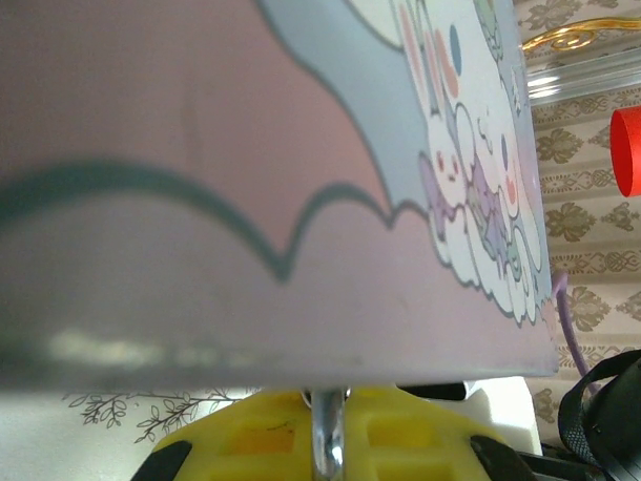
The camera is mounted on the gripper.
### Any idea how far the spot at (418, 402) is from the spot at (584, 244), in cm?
Roughly 68.9 cm.

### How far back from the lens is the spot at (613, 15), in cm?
Roughly 59.9 cm.

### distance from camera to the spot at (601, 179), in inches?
Roughly 25.7 in.

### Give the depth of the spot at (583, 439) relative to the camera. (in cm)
Roughly 20.1 cm.

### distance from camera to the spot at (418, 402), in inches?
Roughly 2.9 in.

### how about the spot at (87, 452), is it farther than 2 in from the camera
Yes.

